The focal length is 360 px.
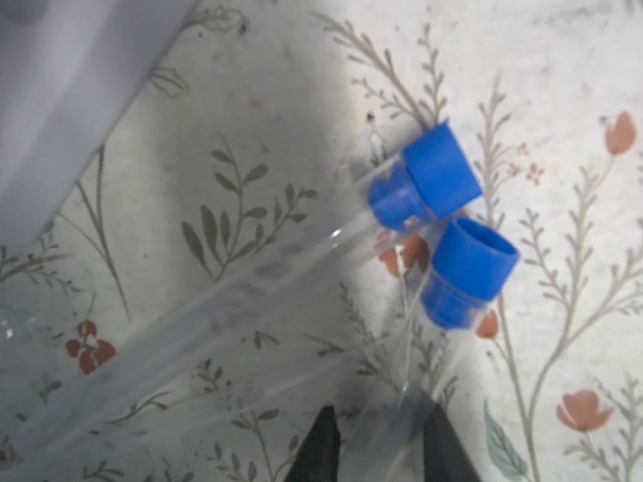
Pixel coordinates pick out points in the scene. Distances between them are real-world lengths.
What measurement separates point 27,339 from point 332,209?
0.113m

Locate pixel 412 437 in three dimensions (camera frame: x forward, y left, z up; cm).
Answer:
(9.7, -2.5, -5.0)

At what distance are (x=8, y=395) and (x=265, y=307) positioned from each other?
108 millimetres

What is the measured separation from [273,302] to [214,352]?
0.085 ft

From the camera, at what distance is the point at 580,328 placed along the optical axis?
75 mm

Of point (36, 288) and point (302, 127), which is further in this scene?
point (36, 288)

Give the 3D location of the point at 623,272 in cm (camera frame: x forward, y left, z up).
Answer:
(6.9, -6.6, -0.7)

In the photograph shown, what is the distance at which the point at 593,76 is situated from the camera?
0.061 m

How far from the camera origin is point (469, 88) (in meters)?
0.069

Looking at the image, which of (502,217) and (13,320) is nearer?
(502,217)

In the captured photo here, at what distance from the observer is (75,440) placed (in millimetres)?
143

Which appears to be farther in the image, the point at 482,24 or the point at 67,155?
the point at 67,155

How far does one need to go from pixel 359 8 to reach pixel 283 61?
0.020 metres

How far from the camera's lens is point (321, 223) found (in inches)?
3.49

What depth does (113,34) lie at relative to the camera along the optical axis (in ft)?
0.265

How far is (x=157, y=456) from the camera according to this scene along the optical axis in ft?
0.435

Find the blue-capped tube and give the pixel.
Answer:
[469,272]

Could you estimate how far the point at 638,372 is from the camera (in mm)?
74
